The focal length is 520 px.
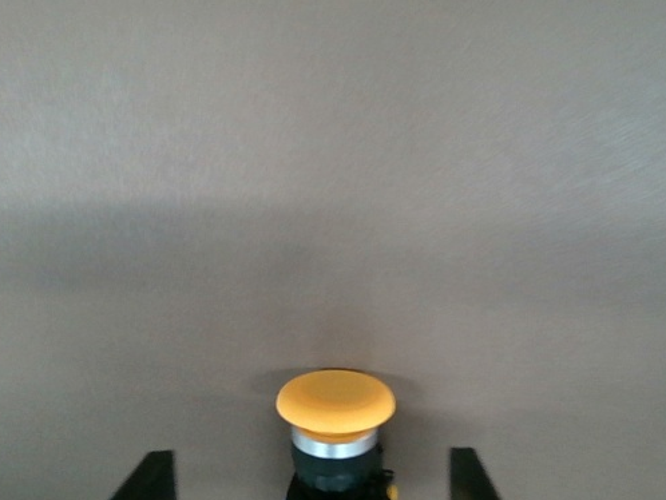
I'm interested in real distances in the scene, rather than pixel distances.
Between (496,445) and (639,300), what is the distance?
0.232ft

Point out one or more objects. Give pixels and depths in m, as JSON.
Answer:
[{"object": "button", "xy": [335, 465], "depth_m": 0.164}]

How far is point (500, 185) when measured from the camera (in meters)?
0.172

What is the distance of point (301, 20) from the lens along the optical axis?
175 mm

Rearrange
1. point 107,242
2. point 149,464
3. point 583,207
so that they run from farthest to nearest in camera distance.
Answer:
point 107,242 → point 583,207 → point 149,464

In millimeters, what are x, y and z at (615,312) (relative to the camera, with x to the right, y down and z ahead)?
(96, 21, 172)

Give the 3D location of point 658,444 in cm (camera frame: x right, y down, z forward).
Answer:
(11.5, 6.8, 17.4)

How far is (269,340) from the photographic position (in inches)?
7.37

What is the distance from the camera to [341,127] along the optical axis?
0.176 meters

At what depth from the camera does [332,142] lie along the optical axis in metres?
0.177

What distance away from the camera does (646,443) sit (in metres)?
0.175

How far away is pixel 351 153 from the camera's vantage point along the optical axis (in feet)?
0.580

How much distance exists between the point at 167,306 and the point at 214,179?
50mm

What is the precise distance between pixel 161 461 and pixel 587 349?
142 millimetres

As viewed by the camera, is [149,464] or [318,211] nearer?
[149,464]

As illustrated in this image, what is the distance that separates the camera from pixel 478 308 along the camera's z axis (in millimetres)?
177

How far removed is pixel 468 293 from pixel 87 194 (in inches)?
5.52

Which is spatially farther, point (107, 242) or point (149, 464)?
point (107, 242)
